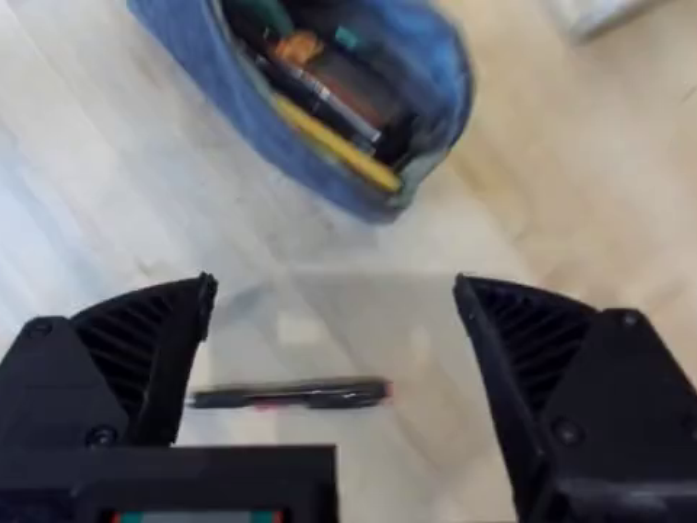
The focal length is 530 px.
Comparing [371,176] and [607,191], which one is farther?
[607,191]

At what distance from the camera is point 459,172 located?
370 mm

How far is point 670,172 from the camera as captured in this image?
38.7 centimetres

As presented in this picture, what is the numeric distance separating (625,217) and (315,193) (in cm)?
22.0

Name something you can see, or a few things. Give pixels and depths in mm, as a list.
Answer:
- pen (288, 395): 353 mm

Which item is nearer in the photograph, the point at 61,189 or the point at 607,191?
the point at 61,189

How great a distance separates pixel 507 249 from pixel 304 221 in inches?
5.60

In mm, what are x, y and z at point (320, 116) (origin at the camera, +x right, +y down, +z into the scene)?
(-18, -90, 327)

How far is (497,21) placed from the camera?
1.227 ft

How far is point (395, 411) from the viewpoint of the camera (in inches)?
14.36

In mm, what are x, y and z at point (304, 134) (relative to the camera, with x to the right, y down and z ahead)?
(-27, -78, 322)

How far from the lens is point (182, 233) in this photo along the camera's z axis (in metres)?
0.350

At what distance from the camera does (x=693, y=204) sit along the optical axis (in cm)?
38.9

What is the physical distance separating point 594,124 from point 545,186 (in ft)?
0.190

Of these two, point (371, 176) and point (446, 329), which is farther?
point (446, 329)

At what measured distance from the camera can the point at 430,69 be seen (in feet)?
1.018

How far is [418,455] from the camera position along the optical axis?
0.366 m

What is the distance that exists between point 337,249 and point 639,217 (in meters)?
0.217
